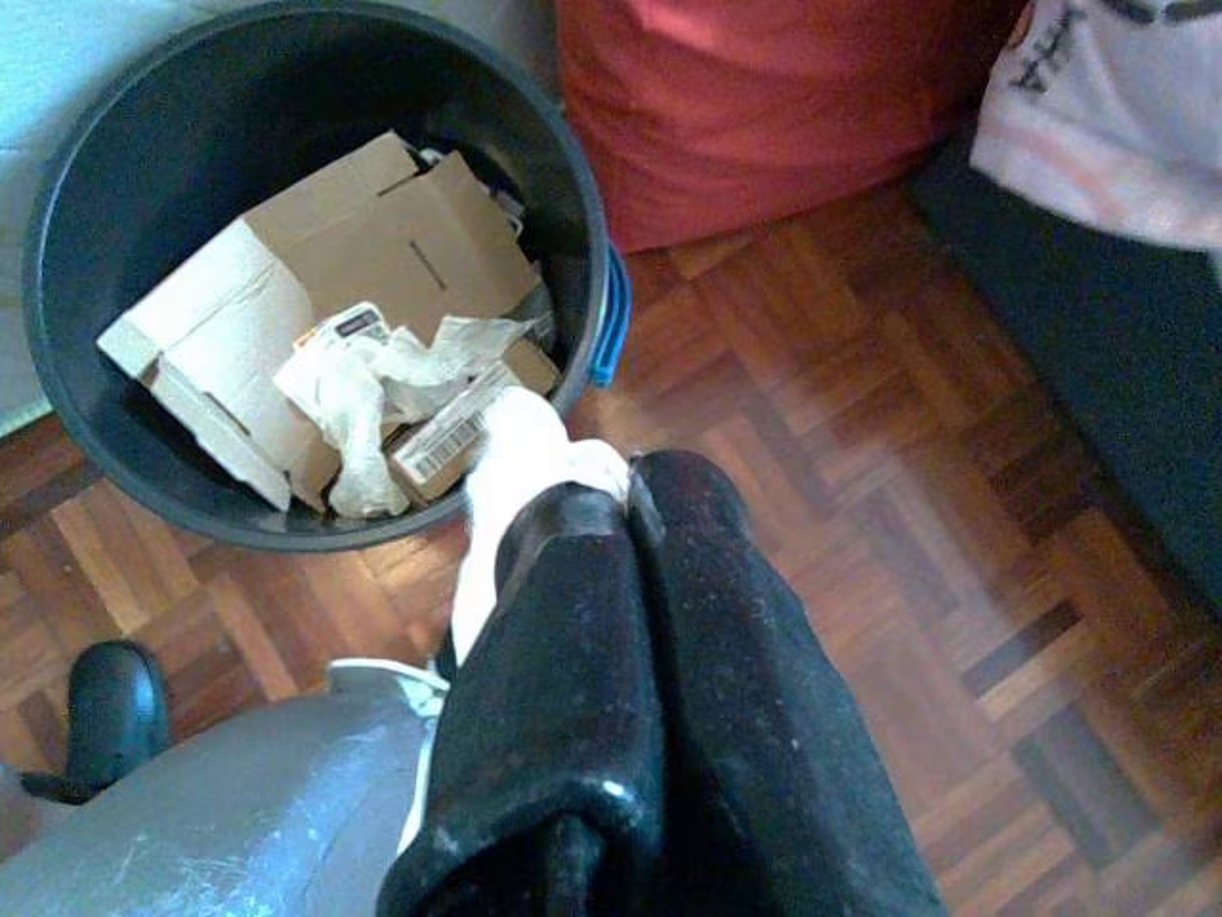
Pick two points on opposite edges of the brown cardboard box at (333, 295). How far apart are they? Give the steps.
Real span ≈ 23.9 cm
Endpoints: (196, 437), (463, 161)
Span in pixels = √((463 − 196)² + (437 − 161)²) = 384 px
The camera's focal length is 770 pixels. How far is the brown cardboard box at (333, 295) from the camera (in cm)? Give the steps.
Depth = focal length × real span / span in pixels = 770 × 23.9 / 384 = 47.9 cm
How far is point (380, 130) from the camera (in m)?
0.499
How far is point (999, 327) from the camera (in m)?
0.714
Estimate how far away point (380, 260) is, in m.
0.521
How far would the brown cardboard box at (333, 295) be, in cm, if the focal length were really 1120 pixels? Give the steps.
Depth = focal length × real span / span in pixels = 1120 × 23.9 / 384 = 69.7 cm
